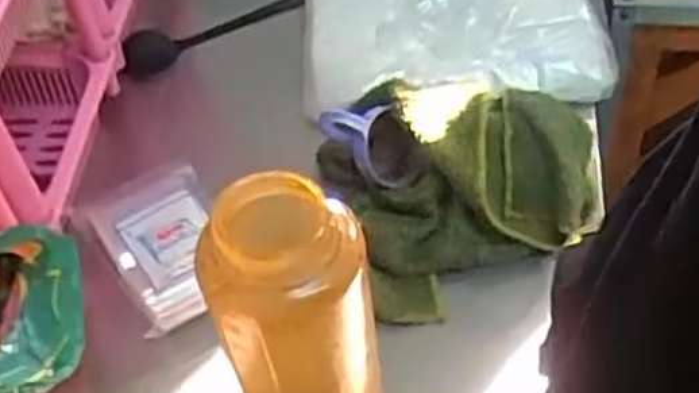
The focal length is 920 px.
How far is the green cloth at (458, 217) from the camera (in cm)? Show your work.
Opposite edges: (319, 175), (601, 175)
Physical size ~ 20.8 cm
Apparent size = 601 - 319 = 282 px
Depth = focal length * physical size / apparent size = 920 * 20.8 / 282 = 67.9 cm
